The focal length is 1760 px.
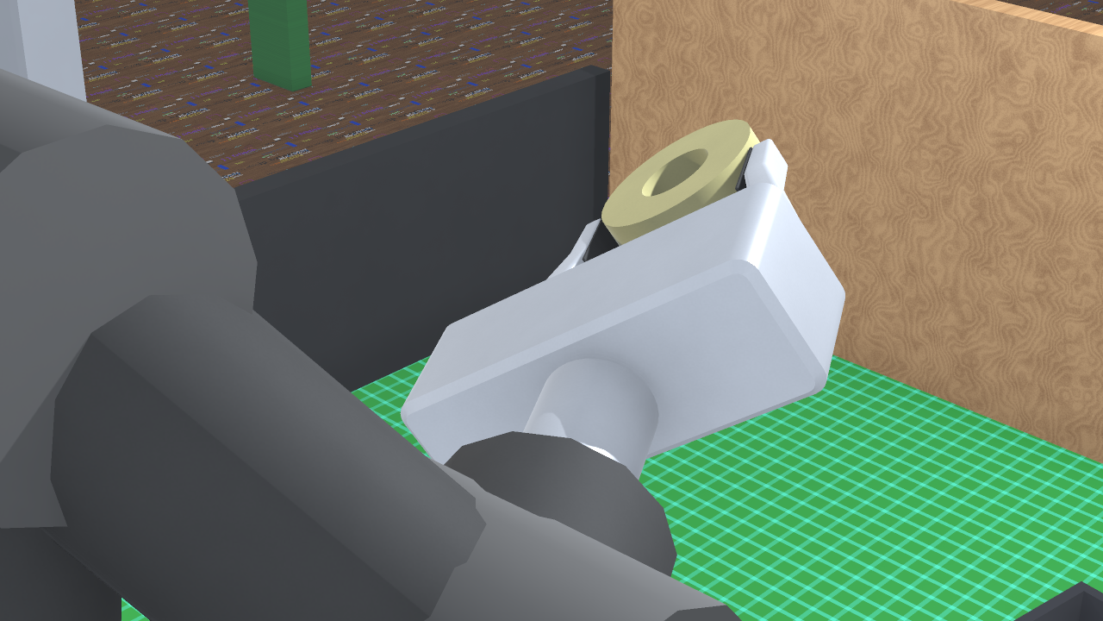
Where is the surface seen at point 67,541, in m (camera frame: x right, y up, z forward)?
(-0.125, -0.059, 0.453)

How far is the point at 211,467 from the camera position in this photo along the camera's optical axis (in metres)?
0.439

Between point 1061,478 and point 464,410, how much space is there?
0.609m

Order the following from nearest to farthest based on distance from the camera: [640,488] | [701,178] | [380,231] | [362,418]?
1. [362,418]
2. [640,488]
3. [701,178]
4. [380,231]

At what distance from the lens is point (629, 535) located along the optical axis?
50.6 centimetres

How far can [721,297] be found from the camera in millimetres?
567

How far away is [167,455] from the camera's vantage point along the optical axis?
438mm

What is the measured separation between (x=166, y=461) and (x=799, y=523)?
68.0 cm

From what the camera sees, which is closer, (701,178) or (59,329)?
(59,329)

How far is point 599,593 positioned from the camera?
1.459ft

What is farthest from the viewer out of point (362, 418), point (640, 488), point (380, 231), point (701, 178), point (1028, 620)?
point (380, 231)

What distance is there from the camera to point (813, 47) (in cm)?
118.0

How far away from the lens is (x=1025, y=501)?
1087 mm

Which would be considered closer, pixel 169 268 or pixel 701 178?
pixel 169 268

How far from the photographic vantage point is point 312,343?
1210mm

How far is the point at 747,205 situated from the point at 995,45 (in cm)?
54.7

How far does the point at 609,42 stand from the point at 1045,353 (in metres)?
3.284

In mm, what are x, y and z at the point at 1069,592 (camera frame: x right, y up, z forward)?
(284, -154, 964)

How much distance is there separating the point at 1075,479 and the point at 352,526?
76.7 centimetres

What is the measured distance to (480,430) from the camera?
0.623m

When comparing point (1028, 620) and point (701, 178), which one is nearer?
point (701, 178)

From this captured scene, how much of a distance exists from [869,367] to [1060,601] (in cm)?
31.0

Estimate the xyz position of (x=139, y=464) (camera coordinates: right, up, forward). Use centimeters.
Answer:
(-10.2, -3.8, 43.6)
